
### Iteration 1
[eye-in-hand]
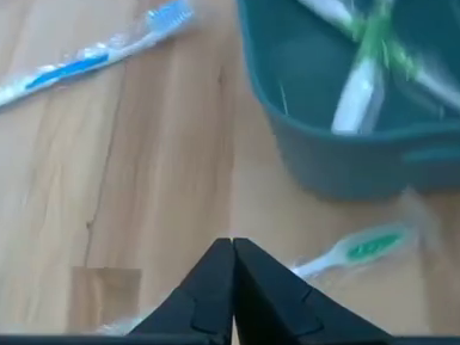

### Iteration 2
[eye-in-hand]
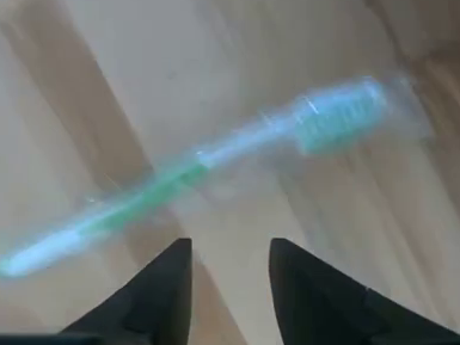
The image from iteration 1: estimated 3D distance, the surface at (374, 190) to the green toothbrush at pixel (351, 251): 3.1 centimeters
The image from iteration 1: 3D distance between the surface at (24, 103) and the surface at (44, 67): 3.1 centimeters
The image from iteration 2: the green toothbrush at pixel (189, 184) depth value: 15.8 centimeters
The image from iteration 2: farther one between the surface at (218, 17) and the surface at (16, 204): The surface at (16, 204)
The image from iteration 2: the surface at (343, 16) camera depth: 13.5 centimeters
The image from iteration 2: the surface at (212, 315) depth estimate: 17.3 centimeters
